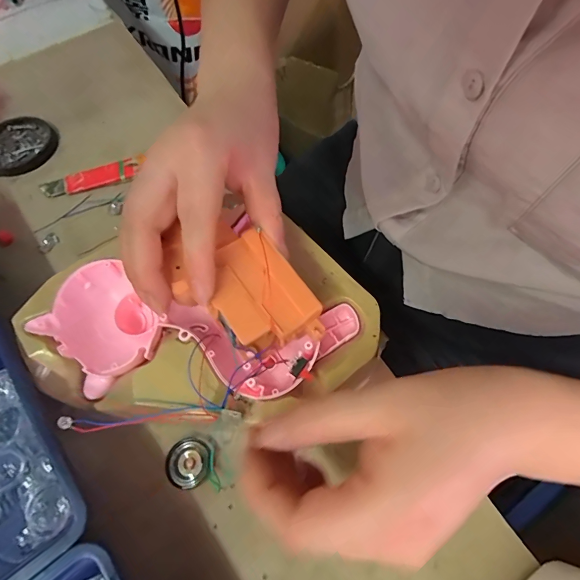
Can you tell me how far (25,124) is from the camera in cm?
36.1

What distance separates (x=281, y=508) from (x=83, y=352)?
153mm

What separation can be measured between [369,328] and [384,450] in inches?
3.60

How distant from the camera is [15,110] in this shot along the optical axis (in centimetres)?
36.7

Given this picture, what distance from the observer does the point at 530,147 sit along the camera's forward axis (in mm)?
159

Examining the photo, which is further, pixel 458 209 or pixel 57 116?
pixel 57 116

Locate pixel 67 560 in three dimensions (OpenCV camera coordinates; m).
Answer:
(-0.097, 0.118, 0.160)

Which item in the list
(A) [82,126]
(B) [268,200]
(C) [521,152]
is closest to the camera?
(C) [521,152]

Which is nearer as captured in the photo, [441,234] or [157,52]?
[441,234]

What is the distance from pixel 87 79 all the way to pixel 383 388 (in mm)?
444

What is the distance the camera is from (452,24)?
0.530 feet

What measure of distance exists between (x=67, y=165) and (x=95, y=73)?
13.4 cm

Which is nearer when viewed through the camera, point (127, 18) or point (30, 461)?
point (30, 461)

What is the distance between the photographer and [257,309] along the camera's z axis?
6.99 inches

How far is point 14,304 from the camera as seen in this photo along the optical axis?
0.940 feet

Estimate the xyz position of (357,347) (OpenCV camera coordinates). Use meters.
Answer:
(0.039, 0.033, 0.210)

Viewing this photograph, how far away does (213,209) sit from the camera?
17.3 cm

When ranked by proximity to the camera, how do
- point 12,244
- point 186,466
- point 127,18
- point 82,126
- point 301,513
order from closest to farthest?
point 301,513, point 186,466, point 12,244, point 82,126, point 127,18

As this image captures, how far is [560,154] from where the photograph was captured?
0.15 m

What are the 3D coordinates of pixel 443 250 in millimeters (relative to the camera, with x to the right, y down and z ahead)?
(101, -26, 242)

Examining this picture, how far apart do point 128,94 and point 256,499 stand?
1.344 ft

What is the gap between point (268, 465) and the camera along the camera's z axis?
0.486 ft

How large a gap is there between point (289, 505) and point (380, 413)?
0.159ft
